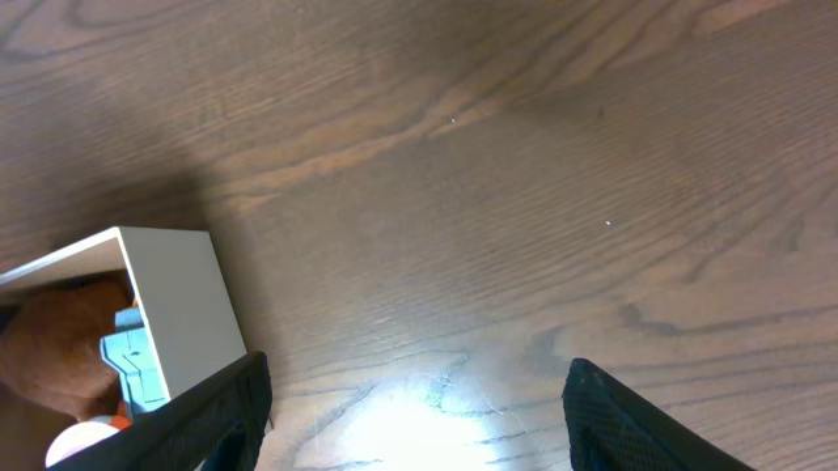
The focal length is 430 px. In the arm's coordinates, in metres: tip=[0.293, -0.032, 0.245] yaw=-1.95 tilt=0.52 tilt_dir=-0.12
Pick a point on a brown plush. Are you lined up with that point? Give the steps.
Brown plush: pixel (56, 372)
Where the gripper would land: (462, 299)
Offset right in the image ≈ -0.291 m
Offset up in the image ≈ -0.053 m
Image right, in the arm's axes = (cos(yaw), sin(yaw)) = (cos(-1.95), sin(-1.95)) = (-0.370, -0.929)
Image up, in the arm's axes = (-sin(yaw), cos(yaw)) = (0.929, -0.370)
Move = offset right · image right + offset up · image up = -0.291 · (-0.370, -0.929) + (-0.053) · (0.929, -0.370) = (0.058, 0.290) m
Goal = tip + move = (0.293, -0.032) + (0.058, 0.290) = (0.351, 0.258) m
Distance to move = √(0.058² + 0.290²) = 0.296 m
Lined up (within 0.02 m)? 0.296 ≥ 0.02, so no
